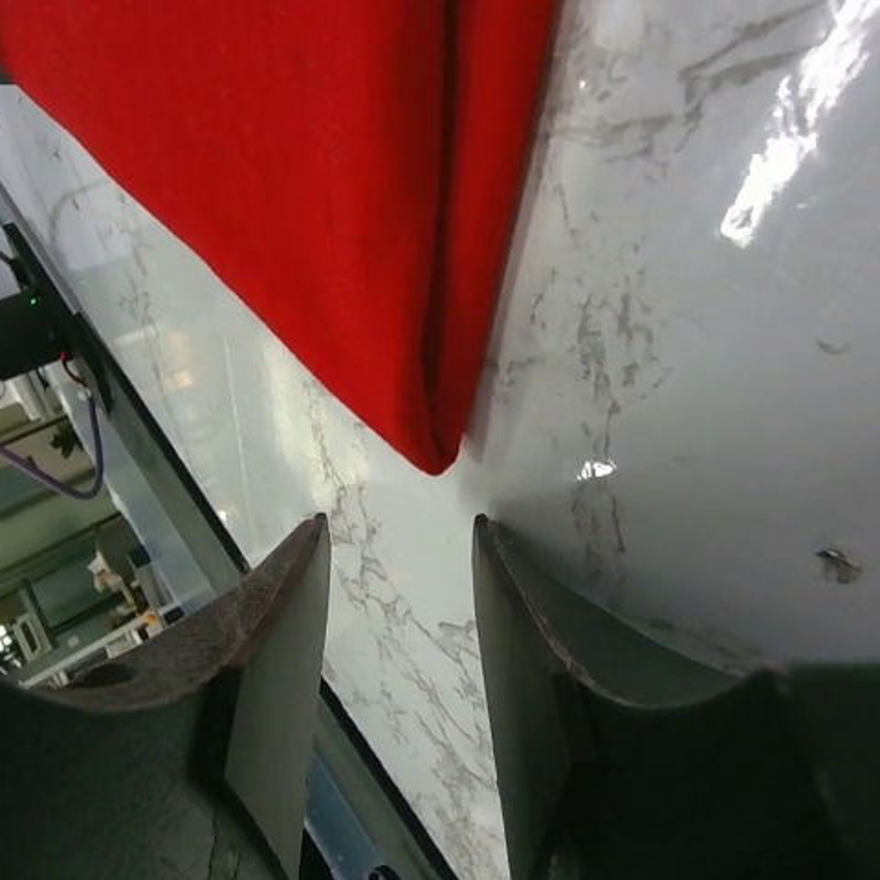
[INFO] the red cloth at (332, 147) offset from gripper (L/R): 0.009 metres to the left
[INFO] measured depth of the red cloth: 0.105 metres
